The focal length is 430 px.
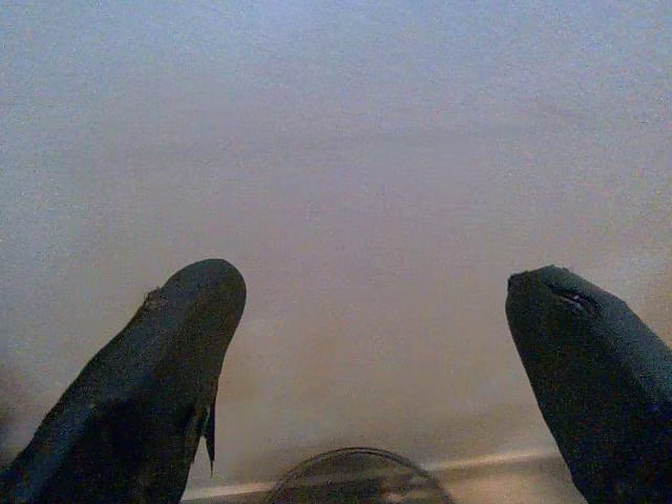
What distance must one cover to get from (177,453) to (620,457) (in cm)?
6.9

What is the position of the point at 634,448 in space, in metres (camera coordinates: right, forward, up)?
(0.043, 0.061, -0.029)

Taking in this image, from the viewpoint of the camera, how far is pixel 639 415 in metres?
0.061

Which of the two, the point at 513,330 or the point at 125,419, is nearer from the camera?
the point at 125,419

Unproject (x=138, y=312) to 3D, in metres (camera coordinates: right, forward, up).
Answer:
(-0.037, 0.079, -0.011)

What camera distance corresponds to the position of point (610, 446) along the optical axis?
0.066 meters

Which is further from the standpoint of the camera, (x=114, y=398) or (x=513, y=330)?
(x=513, y=330)

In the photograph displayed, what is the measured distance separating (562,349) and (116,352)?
7.7 cm

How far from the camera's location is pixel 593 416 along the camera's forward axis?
69mm

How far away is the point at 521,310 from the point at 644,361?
1.26 inches

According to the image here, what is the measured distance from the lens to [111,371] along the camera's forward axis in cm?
6.2

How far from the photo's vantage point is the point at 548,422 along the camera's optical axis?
83mm

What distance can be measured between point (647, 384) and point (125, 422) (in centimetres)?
7.3

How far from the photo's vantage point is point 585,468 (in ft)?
0.236

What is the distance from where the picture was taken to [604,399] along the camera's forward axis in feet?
0.220

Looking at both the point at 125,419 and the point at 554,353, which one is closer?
the point at 125,419

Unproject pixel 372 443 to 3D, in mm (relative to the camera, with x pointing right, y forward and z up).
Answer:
(42, 553, -249)

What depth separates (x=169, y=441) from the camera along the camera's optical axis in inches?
2.62

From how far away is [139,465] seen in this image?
0.202ft
